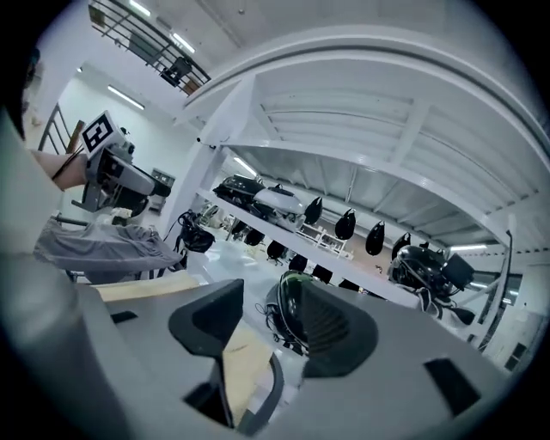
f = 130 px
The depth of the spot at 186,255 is 81.3 cm.
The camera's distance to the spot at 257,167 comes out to 124.8 cm.
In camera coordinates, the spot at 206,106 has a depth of 163.2 cm.
